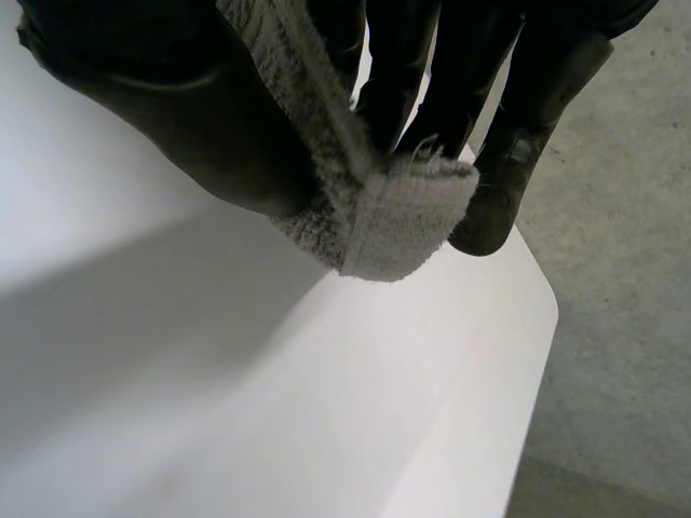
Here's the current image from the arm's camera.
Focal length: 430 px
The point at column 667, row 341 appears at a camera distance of 664 mm.
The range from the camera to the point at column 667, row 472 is 747 mm.
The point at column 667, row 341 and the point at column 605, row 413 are 187 mm apart.
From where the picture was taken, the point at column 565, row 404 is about 802 mm away.
